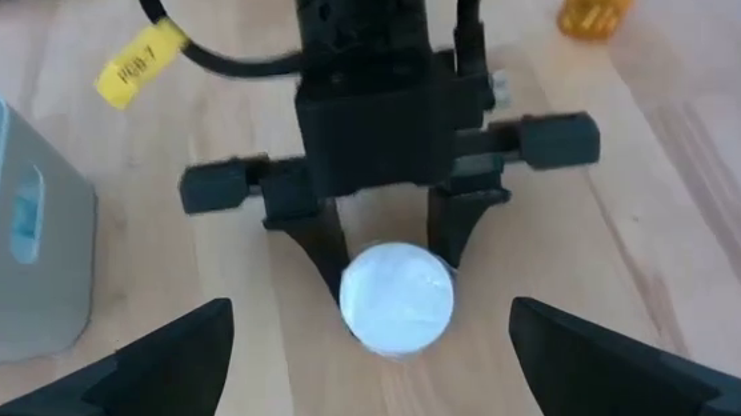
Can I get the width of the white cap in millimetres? about 46 millimeters
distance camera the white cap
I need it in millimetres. about 174 millimeters
